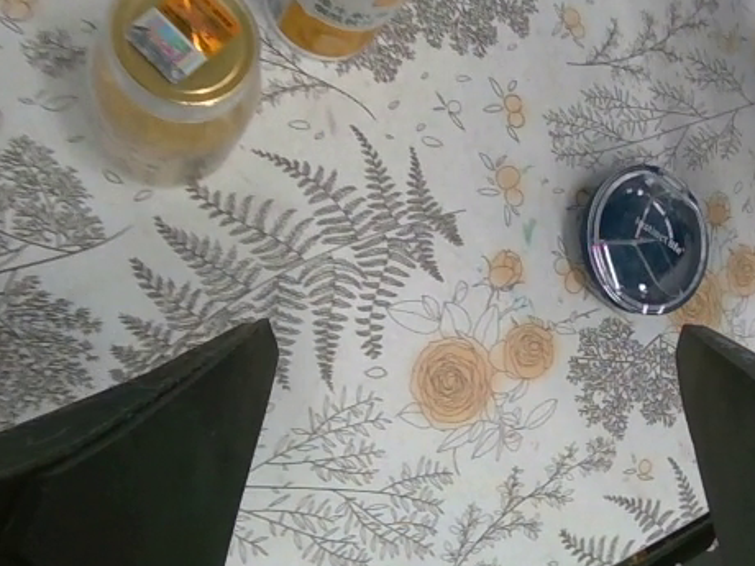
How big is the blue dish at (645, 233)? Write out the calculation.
Actual size ≈ 7.3 cm
Edges: (645, 166), (645, 314)
Size in pixels = 314 − 166 = 148 px
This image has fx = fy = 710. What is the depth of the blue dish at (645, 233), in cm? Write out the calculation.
Distance from the camera = focal length × actual size ÷ size in pixels = 710 × 7.3 ÷ 148 = 35.0 cm
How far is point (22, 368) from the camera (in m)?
0.244
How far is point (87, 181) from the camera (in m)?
0.259
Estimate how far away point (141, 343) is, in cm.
26.2
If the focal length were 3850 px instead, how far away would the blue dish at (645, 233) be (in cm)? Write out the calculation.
Distance from the camera = focal length × actual size ÷ size in pixels = 3850 × 7.3 ÷ 148 = 189.9 cm
